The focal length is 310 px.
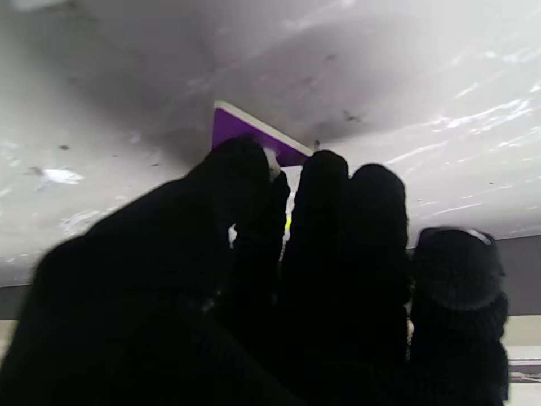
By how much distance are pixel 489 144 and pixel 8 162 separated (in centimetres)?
20.2

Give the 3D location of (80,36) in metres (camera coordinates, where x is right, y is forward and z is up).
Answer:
(-0.044, 0.070, 0.038)

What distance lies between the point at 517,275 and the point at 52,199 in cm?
48.1

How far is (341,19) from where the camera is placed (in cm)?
7.0

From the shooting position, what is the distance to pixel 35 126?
10.1cm

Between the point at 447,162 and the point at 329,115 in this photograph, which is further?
the point at 447,162

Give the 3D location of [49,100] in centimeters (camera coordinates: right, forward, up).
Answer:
(-6.5, 8.9, 3.0)

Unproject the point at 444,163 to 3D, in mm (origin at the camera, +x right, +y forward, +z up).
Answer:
(85, 150, 19)

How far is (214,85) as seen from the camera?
88 millimetres

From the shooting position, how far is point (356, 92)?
9.5 cm

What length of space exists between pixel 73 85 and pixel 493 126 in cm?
14.6

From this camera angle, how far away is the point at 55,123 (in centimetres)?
10.0

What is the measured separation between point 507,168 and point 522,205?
0.104 m

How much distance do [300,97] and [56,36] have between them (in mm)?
64

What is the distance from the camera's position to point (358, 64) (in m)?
0.084

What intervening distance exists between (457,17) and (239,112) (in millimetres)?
63

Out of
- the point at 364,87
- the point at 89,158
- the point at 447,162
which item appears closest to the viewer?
the point at 364,87

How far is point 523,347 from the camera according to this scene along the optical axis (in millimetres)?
359

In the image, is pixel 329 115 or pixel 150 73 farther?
pixel 329 115

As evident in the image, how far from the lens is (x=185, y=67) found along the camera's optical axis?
3.17 inches

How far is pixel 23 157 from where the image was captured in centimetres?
11.9

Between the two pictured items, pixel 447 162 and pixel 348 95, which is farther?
pixel 447 162

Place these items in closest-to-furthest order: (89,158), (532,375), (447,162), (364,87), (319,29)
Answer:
(319,29) < (364,87) < (89,158) < (447,162) < (532,375)
